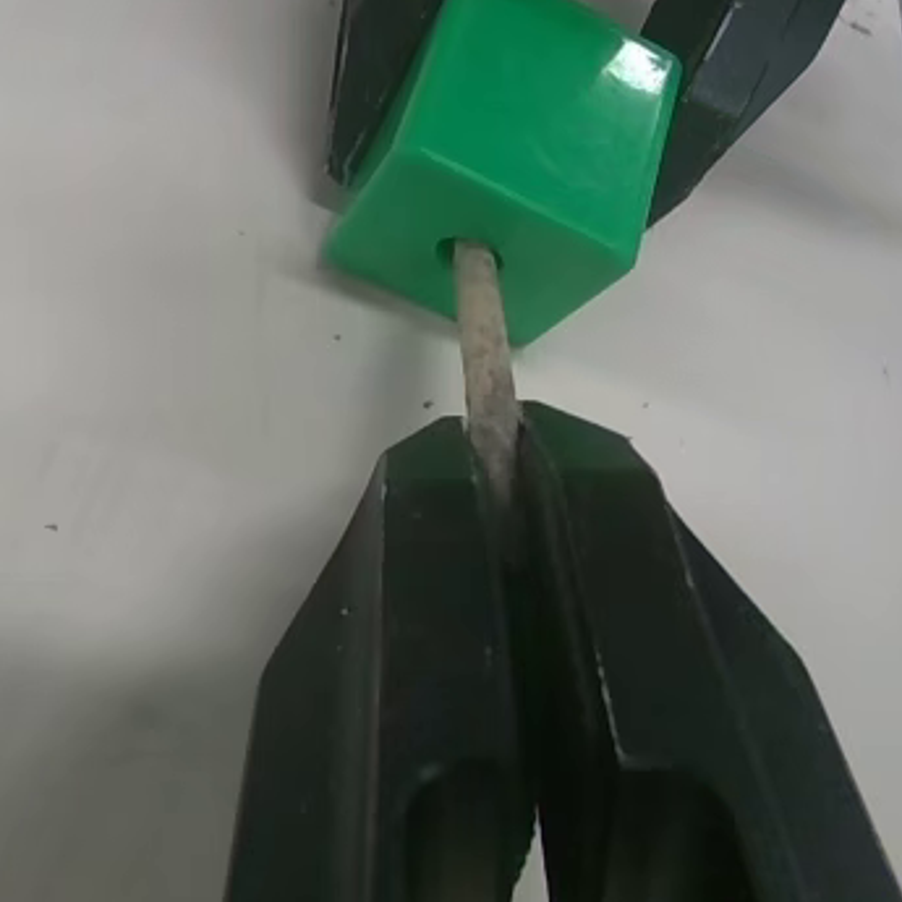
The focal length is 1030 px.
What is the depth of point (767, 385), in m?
0.143
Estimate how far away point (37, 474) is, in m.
0.106
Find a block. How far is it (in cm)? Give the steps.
Position in the image: (524, 129)
Edge pixels: (395, 102), (642, 228)
Span in the image = √((642 − 395)² + (228 − 102)²) = 277 px
Real span ≈ 3.0 cm
Distance from the camera = focal length × real span ÷ span in the image = 1030 × 3.0 ÷ 277 = 11.2 cm
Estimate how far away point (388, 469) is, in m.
0.079
